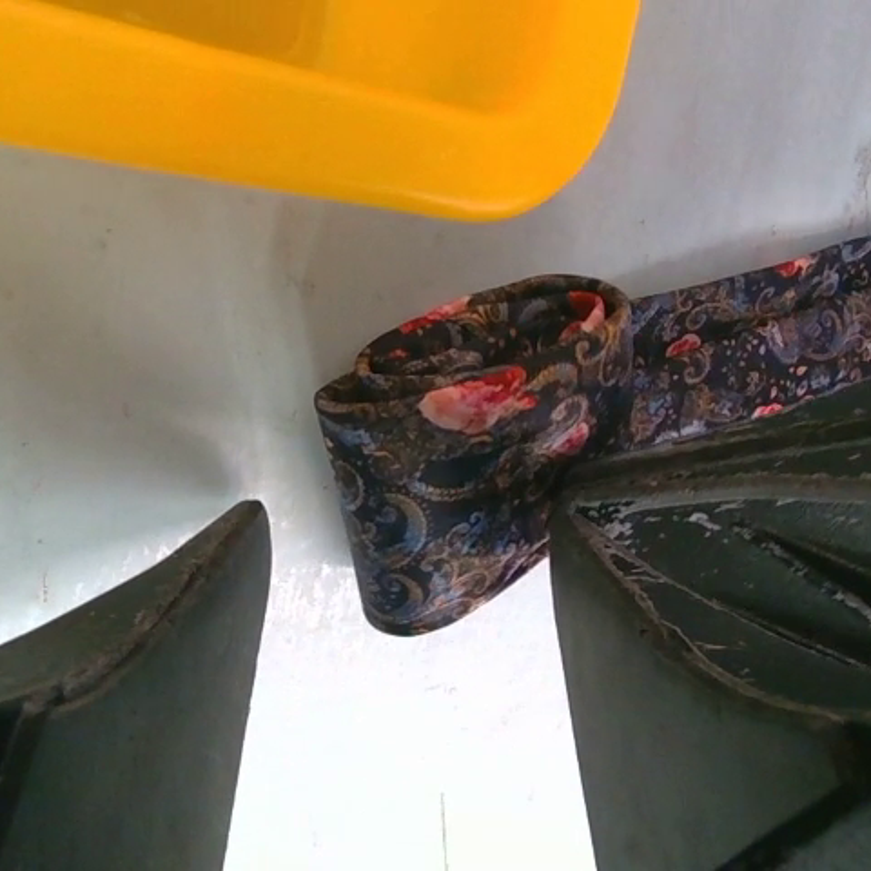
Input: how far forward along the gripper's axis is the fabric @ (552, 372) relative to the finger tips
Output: 0.011 meters.
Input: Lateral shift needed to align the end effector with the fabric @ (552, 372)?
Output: Right 0.026 meters.
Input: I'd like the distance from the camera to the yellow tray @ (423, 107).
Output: 0.082 meters.
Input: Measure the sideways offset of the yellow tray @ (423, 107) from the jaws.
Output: Right 0.003 meters.
